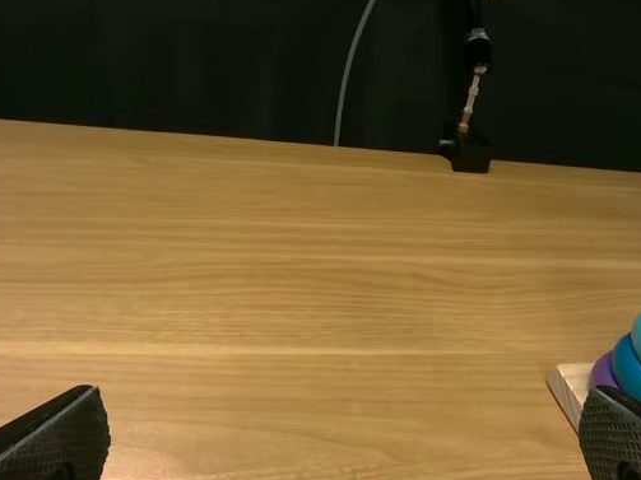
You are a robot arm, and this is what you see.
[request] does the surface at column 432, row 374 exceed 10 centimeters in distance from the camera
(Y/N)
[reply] Y
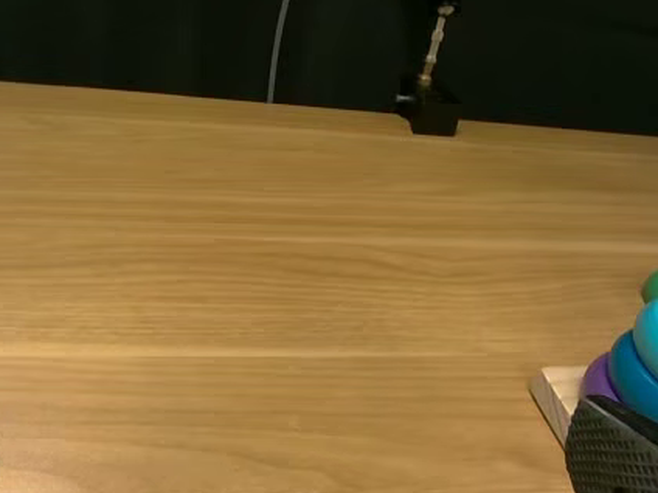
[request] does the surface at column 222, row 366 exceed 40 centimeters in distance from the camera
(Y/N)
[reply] N
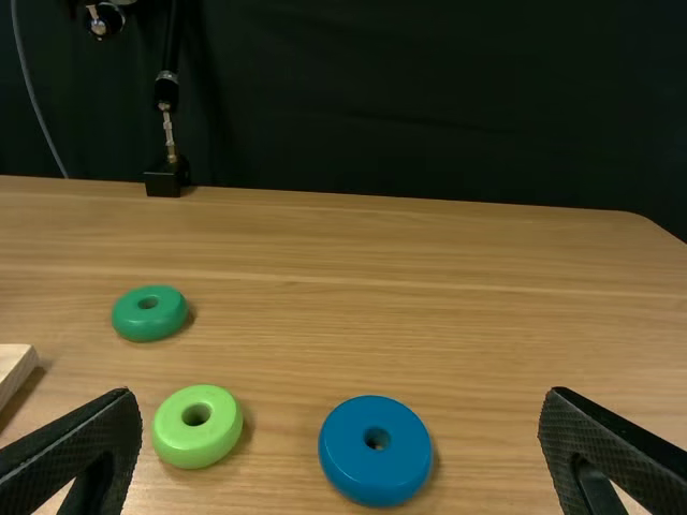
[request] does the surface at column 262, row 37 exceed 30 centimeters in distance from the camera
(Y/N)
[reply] Y
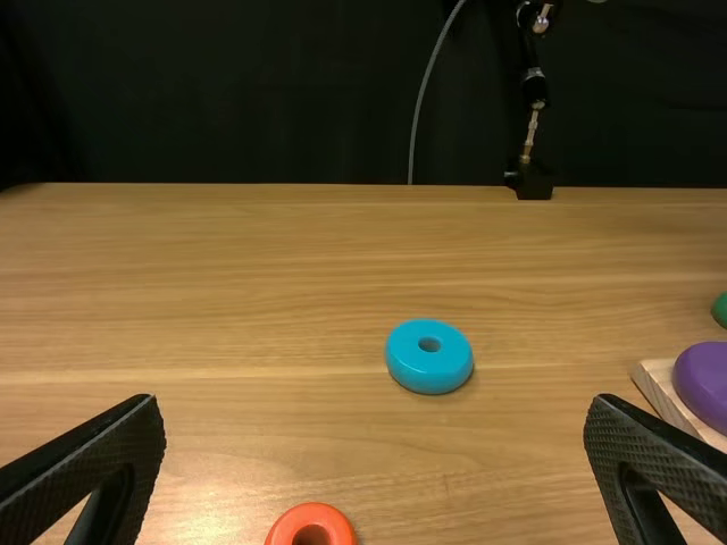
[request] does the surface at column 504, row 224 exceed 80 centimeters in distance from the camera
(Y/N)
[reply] N
